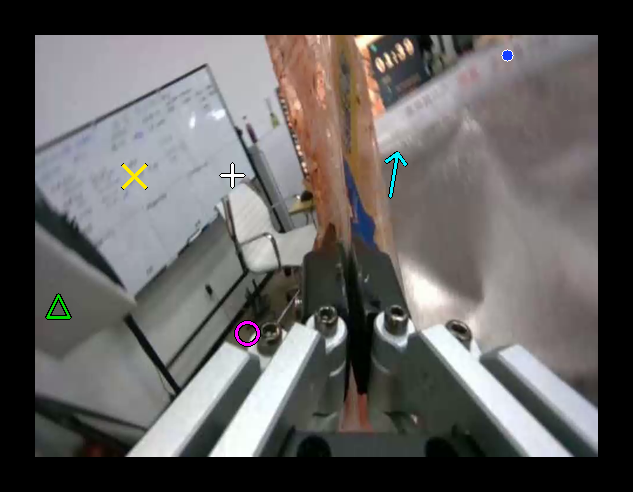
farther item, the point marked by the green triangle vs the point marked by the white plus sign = The point marked by the white plus sign.
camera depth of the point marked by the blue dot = 1.0 ft.
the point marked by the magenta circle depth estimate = 9.3 ft.
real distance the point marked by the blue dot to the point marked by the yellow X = 9.2 ft.
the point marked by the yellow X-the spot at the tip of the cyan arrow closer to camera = The spot at the tip of the cyan arrow.
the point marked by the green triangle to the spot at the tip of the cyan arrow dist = 5.0 ft.
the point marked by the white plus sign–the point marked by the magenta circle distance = 4.3 ft.
